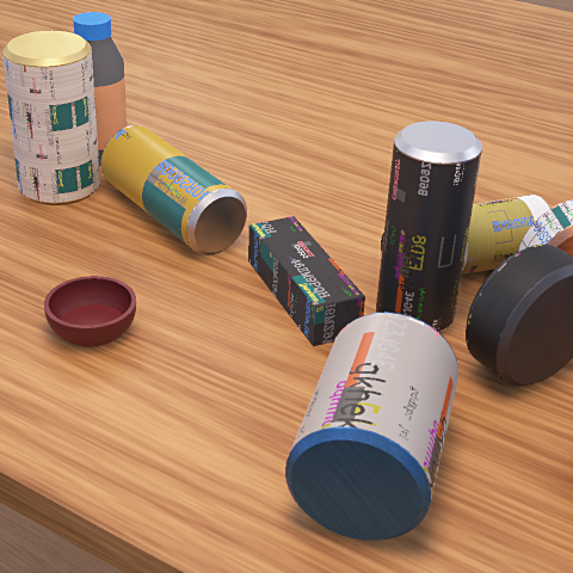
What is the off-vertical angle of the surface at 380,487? 0°
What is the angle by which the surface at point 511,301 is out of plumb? 40°
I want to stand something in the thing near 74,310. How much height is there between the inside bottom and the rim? 0.7 inches
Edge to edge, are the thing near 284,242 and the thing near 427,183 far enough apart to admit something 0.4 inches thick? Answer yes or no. Yes
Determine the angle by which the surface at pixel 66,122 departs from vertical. 0°
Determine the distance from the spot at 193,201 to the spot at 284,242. 2.9 inches
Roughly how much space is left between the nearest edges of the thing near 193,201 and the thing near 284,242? 0.7 inches
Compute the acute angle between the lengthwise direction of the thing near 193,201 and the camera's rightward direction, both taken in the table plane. 53°
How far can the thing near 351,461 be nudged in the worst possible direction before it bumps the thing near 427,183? 3.0 inches
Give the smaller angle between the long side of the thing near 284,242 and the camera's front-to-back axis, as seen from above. 26°
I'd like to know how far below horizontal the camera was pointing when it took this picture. 34°
